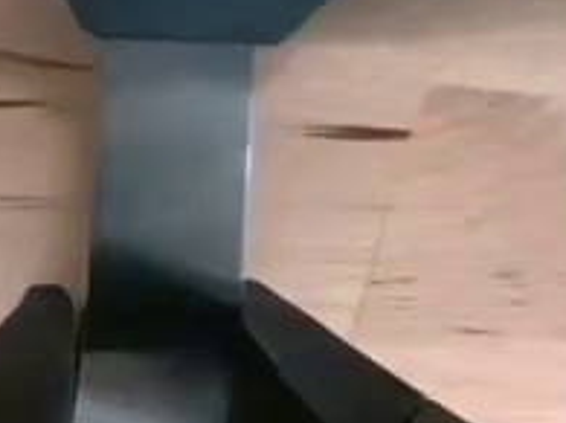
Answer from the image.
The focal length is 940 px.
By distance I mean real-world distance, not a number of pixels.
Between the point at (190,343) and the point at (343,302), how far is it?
about 2.7 centimeters
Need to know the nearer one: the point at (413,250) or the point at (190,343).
the point at (190,343)
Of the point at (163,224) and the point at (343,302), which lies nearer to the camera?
the point at (163,224)
